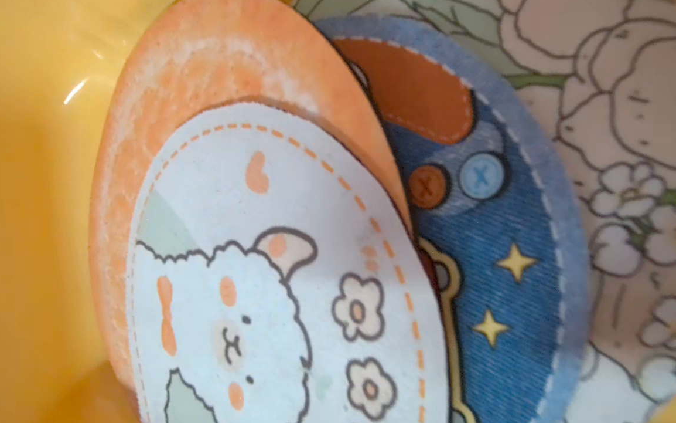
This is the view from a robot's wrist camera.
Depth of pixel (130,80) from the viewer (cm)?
around 21.4 centimetres
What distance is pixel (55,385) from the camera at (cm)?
around 24.0 centimetres
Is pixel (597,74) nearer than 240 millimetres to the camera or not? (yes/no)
yes
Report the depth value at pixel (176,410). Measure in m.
around 0.177 metres
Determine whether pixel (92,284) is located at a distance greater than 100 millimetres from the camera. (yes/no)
yes
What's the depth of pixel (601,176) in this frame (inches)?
around 4.2 inches
